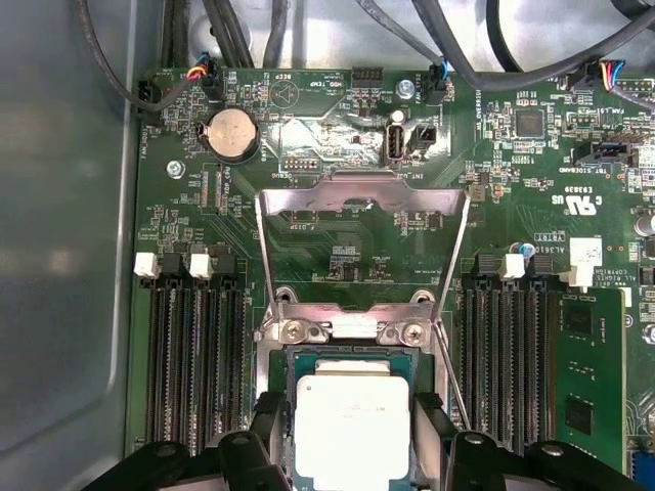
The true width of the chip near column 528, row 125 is 1.1 cm.
